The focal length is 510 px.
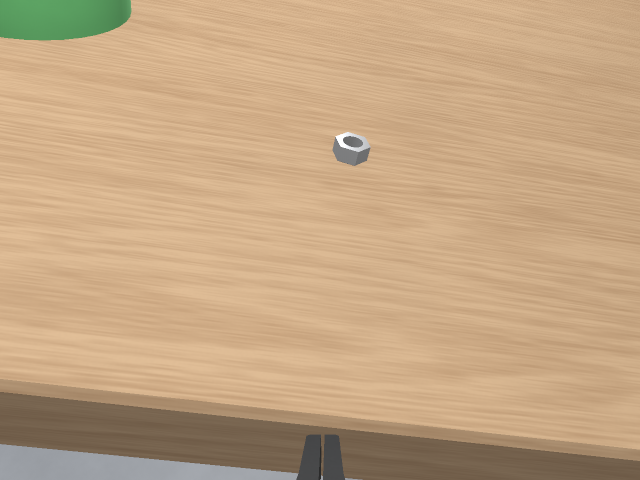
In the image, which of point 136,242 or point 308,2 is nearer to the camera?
point 136,242

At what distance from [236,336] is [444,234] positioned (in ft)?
0.282

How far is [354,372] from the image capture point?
131mm

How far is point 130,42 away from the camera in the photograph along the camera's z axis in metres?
0.251

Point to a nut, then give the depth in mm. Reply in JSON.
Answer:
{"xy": [351, 153], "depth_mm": 200}

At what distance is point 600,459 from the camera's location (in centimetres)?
12.9

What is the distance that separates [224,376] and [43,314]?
4.9 cm

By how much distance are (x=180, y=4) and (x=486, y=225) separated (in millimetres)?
226

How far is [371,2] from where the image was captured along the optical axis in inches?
14.54

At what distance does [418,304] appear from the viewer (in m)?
0.153

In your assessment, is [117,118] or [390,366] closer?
[390,366]

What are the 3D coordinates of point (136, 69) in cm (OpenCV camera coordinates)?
(-8.3, -7.7, 23.2)

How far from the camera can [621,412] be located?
0.137 meters

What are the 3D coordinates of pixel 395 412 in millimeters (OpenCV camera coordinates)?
(18, 42, 125)

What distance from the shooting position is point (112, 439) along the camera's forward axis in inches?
5.01

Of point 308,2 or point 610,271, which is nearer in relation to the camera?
point 610,271

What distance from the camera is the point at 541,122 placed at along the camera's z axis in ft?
0.874

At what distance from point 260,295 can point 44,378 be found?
0.185 ft
